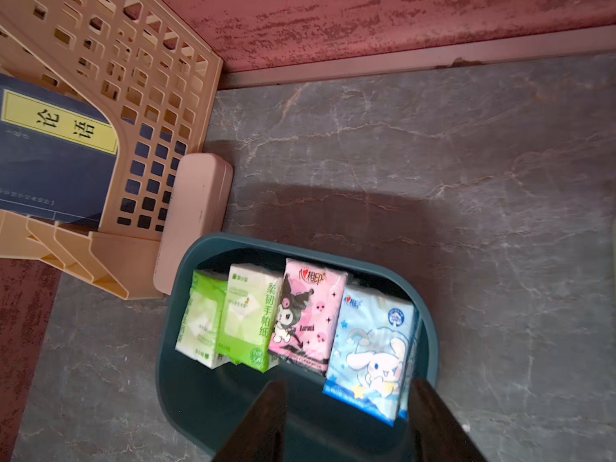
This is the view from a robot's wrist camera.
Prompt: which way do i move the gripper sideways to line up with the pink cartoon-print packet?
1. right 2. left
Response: 2. left

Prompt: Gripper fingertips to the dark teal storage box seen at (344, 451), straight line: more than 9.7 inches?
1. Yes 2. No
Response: 2. No

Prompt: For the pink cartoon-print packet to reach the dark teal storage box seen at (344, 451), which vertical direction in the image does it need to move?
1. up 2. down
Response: 2. down

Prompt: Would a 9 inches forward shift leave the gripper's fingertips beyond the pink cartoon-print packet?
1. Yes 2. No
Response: 1. Yes

